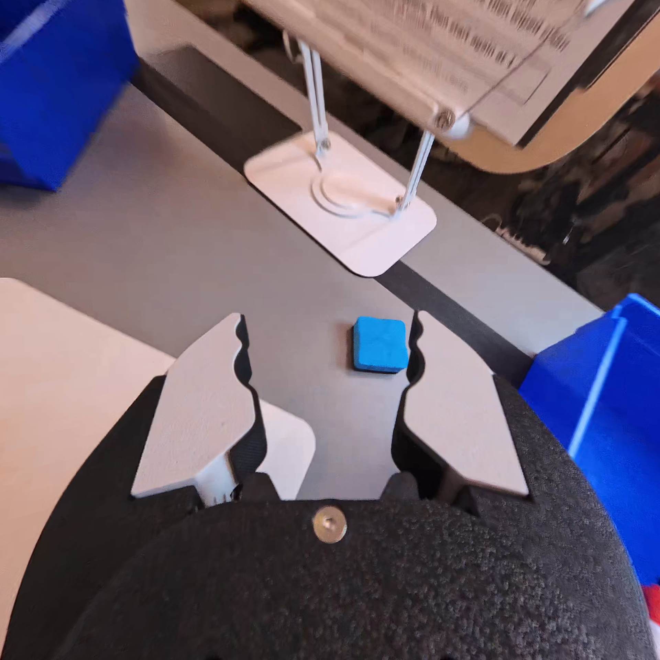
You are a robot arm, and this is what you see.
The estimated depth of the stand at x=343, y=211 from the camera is 13.5 in.
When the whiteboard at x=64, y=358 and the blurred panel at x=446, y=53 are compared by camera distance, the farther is the whiteboard.
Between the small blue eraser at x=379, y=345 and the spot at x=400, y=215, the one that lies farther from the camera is the spot at x=400, y=215.
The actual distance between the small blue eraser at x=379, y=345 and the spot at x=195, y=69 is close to 20.0 in.
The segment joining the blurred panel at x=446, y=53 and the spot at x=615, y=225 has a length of 69.0 in.
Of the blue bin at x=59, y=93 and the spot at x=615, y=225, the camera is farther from the spot at x=615, y=225.
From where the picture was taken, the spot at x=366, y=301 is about 12.0 in away.
